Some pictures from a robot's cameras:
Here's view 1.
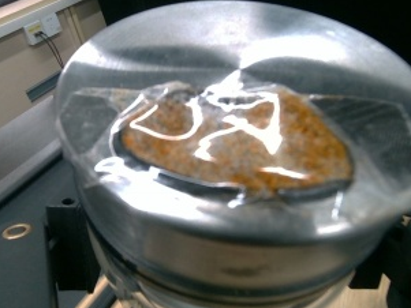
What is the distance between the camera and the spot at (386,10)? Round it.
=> 0.6 m
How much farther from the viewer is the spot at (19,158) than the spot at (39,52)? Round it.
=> 0.3 m
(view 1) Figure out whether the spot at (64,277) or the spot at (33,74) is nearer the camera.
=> The spot at (64,277)
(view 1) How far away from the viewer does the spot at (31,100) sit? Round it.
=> 1.3 m
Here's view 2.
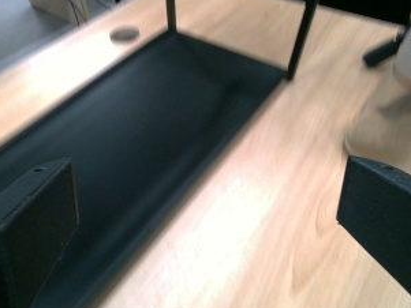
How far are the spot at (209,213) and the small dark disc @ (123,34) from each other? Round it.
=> 0.4 m
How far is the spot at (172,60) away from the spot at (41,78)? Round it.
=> 0.2 m
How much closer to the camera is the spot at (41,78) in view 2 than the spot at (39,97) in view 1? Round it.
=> 0.9 m
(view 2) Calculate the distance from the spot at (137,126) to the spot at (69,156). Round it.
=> 0.1 m
